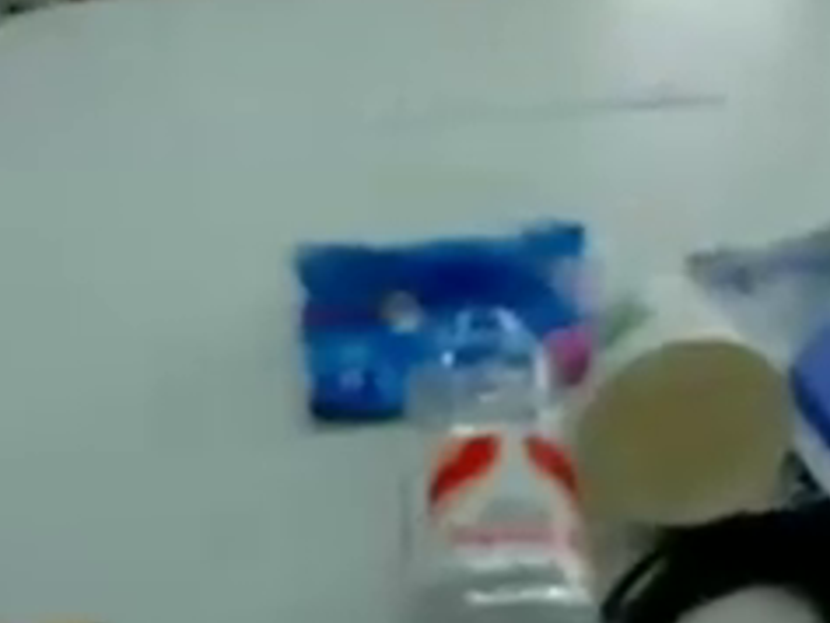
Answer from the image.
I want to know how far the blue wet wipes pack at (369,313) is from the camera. 31.5 cm
